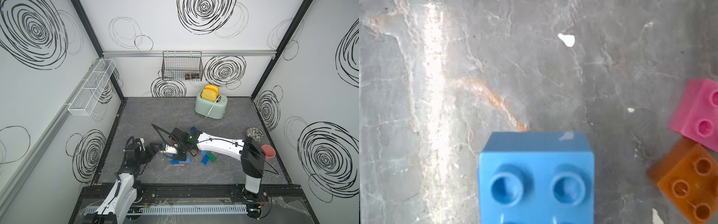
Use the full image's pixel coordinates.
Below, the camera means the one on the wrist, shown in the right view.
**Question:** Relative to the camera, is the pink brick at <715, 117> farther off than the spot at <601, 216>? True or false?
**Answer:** false

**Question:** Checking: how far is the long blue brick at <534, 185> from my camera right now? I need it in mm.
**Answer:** 80 mm

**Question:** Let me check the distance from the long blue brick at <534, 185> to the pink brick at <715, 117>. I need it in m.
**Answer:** 0.126 m

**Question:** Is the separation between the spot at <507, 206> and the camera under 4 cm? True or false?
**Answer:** false

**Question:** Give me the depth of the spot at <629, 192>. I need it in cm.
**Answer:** 18.5 cm

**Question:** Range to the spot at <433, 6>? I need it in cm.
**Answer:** 18.0 cm

